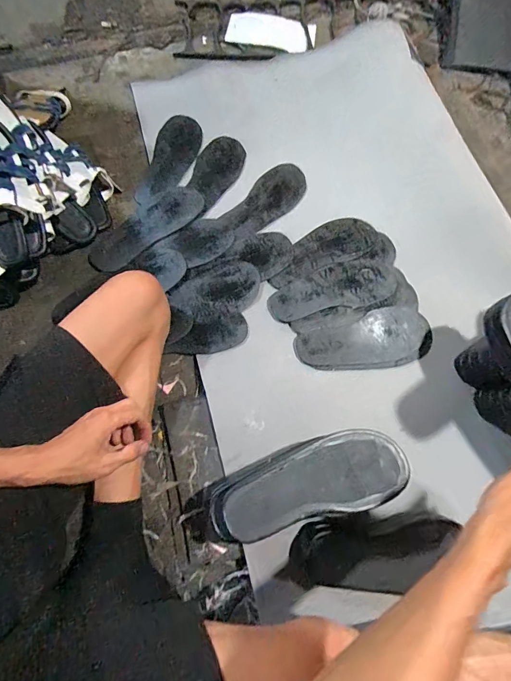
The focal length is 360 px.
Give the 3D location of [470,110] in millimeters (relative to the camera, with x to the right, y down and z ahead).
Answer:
(531, -574, 886)

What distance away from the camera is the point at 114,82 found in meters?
0.81

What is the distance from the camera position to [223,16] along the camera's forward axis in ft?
3.13

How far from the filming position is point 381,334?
68.7cm

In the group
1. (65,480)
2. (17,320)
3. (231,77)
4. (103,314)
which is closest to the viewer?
(65,480)

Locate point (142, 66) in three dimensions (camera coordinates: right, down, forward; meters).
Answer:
(-0.287, -0.697, 0.847)

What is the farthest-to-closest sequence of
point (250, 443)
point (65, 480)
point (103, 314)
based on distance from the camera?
point (250, 443), point (103, 314), point (65, 480)

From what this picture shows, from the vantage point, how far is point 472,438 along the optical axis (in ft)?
2.16

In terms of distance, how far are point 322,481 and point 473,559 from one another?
0.611ft

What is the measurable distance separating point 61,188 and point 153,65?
507 mm

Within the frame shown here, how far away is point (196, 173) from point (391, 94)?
52.1 centimetres

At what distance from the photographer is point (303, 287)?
2.309ft

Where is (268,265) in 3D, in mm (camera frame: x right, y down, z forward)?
(24, -152, 710)

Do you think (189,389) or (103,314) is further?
(189,389)

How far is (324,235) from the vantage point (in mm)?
741

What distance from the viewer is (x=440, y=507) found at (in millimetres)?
598

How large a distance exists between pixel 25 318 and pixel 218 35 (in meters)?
0.86

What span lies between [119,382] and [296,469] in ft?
0.93

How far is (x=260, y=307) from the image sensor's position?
683mm

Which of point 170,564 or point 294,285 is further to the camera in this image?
point 294,285

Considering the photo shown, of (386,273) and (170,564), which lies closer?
(170,564)

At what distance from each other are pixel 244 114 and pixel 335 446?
0.84 m

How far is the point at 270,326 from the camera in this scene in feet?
2.21
